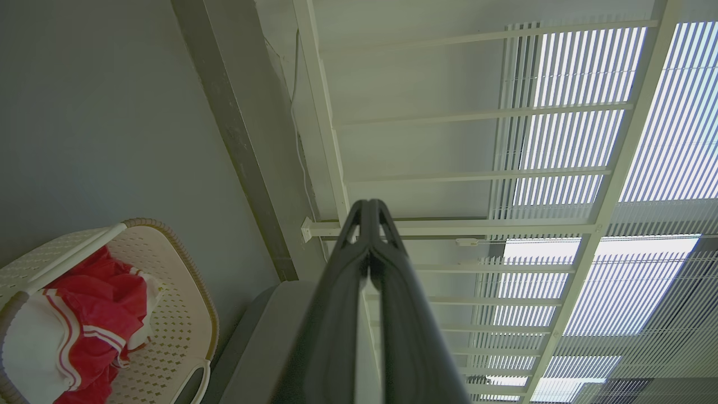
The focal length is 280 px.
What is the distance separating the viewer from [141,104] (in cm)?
48.6

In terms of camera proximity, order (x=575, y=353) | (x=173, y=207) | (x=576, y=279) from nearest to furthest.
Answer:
(x=173, y=207) < (x=576, y=279) < (x=575, y=353)

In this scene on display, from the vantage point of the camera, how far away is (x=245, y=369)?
21.70 inches

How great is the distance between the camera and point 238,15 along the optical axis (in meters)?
0.67

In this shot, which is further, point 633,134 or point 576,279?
point 576,279

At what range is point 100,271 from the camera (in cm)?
37.0

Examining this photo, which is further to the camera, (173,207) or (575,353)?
(575,353)

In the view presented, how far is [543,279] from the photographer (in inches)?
41.40

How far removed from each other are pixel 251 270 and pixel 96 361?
1.569 ft

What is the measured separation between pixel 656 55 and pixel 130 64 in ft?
3.66

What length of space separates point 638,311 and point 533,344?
47.1 cm

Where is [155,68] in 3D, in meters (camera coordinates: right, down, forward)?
(-0.390, -0.240, 0.514)

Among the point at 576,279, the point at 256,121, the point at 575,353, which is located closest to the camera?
the point at 256,121

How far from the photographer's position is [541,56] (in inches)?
28.64

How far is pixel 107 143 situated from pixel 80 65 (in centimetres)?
11.9

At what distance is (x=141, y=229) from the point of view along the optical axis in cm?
35.5

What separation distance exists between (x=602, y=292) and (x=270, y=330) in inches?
52.43

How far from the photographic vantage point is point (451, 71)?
2.868 feet

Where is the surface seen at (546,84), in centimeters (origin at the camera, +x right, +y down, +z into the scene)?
(52.4, -30.0, 74.2)

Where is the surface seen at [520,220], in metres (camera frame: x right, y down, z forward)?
(0.550, 0.093, 0.912)

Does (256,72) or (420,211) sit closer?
(256,72)

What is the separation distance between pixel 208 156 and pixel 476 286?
1.08 metres

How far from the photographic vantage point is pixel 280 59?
2.823 feet
